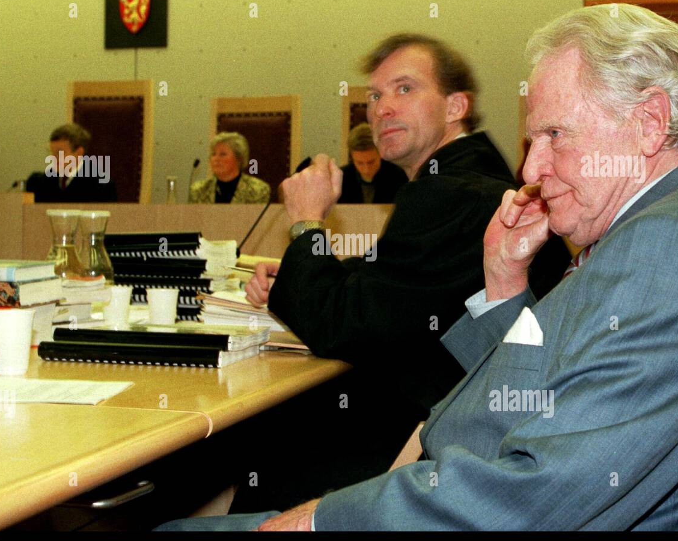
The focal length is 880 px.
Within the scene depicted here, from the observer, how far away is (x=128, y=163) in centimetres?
463

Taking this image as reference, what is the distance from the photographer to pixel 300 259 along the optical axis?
1.65 m

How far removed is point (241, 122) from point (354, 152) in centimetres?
63

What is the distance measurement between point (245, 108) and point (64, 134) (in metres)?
1.05

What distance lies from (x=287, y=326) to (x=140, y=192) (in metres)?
2.94

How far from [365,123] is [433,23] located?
1.48 m

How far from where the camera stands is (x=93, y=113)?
4.66m

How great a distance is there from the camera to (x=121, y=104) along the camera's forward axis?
15.1ft

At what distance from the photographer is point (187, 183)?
6306mm

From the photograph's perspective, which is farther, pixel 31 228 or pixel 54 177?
pixel 54 177

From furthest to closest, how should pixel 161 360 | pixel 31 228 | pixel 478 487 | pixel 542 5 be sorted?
pixel 542 5, pixel 31 228, pixel 161 360, pixel 478 487

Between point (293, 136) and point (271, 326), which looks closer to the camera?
point (271, 326)

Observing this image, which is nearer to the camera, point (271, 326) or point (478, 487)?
point (478, 487)

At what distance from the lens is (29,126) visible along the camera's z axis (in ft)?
21.6

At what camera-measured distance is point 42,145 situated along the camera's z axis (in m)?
6.54

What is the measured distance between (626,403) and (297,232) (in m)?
1.02

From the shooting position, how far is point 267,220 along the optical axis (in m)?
2.76

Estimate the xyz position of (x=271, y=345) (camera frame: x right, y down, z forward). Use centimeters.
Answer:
(-13, 14, 168)

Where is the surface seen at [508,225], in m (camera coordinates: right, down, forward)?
(0.26, -0.07, 1.36)

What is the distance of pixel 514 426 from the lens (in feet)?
2.84

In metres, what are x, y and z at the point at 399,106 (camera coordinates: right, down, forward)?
(0.14, -0.37, 1.98)

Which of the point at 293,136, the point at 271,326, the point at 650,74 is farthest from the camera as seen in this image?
the point at 293,136

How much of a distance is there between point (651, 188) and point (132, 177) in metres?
3.90
